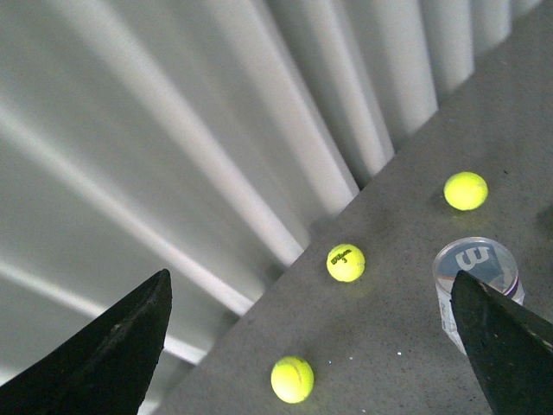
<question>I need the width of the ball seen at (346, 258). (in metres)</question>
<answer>Best guess: 0.069 m.</answer>
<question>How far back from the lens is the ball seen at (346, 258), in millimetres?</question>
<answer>Around 616 mm.</answer>
